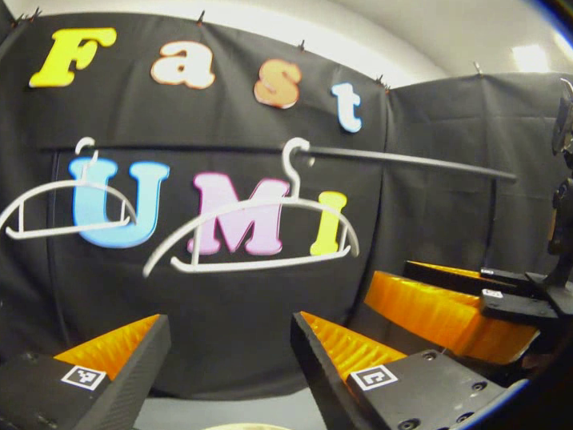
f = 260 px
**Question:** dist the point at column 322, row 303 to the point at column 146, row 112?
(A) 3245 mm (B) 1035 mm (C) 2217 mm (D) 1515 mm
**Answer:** (B) 1035 mm

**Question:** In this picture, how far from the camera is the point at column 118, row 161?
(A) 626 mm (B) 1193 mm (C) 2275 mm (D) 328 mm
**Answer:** (A) 626 mm

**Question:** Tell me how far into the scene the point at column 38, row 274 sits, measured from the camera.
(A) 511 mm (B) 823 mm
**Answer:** (A) 511 mm

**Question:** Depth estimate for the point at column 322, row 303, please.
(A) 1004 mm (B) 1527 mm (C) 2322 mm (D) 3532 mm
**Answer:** (A) 1004 mm

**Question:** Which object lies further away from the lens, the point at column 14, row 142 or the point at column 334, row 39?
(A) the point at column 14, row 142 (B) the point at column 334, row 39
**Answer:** (B) the point at column 334, row 39

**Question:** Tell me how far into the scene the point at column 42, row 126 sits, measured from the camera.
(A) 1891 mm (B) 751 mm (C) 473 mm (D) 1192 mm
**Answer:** (C) 473 mm

